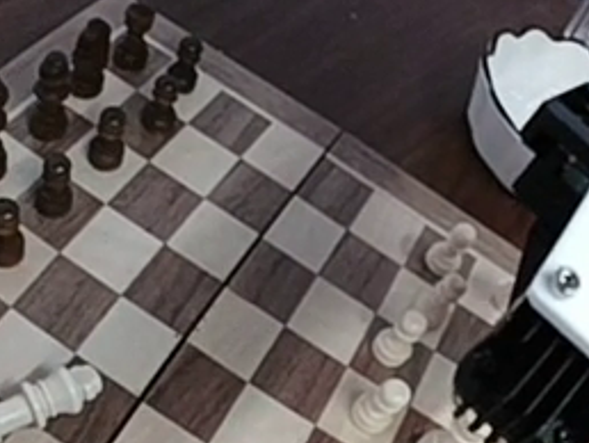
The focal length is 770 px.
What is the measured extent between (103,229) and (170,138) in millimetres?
59

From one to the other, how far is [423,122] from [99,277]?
231 millimetres

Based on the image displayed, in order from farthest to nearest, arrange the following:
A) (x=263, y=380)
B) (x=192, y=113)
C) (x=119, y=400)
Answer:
1. (x=192, y=113)
2. (x=263, y=380)
3. (x=119, y=400)

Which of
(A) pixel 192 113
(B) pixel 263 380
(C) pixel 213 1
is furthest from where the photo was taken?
(C) pixel 213 1

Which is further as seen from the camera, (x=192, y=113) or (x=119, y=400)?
(x=192, y=113)

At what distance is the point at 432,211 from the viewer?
0.369m

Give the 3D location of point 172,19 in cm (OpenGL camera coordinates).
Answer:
(-7.1, 11.4, -42.5)

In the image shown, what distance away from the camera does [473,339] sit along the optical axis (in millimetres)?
331

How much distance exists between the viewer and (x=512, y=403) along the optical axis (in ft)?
0.527

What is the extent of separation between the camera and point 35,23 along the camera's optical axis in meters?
0.391

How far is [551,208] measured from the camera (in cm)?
21.9

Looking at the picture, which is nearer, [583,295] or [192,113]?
[583,295]

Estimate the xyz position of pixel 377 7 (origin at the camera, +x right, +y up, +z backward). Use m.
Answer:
(0.054, 0.143, -0.501)

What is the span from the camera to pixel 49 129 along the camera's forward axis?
0.315 metres

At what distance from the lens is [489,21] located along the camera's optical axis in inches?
21.22

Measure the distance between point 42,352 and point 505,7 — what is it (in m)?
0.441

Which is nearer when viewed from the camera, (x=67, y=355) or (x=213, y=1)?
(x=67, y=355)

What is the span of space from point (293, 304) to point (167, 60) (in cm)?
14.2

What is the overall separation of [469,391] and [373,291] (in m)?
0.162

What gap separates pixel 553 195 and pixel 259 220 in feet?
0.476

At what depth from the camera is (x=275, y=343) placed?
29.7 centimetres

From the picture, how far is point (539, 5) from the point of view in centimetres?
58.2

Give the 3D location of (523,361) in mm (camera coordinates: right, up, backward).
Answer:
(50, -31, -162)
